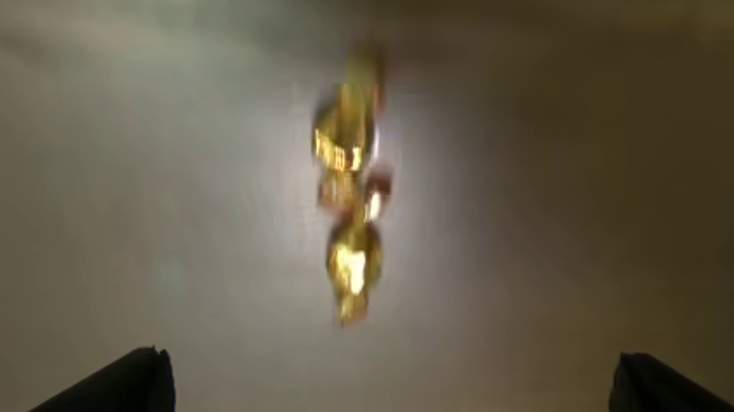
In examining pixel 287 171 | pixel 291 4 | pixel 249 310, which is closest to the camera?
pixel 291 4

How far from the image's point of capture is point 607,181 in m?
0.217

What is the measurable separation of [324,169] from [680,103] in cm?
13.7

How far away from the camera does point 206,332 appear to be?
0.779ft

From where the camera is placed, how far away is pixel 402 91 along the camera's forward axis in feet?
0.671

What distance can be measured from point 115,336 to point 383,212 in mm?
120

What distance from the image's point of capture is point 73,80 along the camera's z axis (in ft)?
0.663

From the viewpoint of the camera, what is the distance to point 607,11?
195 millimetres

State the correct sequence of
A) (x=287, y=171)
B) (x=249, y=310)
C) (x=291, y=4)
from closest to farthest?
(x=291, y=4) < (x=287, y=171) < (x=249, y=310)

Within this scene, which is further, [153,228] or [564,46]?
[153,228]

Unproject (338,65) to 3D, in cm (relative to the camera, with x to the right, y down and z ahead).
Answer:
(-1.0, -5.0, 20.1)

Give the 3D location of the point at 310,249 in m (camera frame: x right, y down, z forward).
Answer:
(-0.022, 0.017, 0.225)

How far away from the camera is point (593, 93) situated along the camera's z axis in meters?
0.205

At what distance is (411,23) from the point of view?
0.196 meters

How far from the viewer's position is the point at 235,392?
248 mm

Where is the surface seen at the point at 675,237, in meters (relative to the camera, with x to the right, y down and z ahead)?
(0.126, 0.013, 0.225)

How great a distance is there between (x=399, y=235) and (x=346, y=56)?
7.1 centimetres

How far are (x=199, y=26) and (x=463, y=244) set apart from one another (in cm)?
12.6

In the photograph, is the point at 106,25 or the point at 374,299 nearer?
the point at 106,25

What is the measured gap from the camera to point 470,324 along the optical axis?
23.8cm

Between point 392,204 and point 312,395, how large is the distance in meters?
0.093

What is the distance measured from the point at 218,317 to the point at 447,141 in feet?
0.379
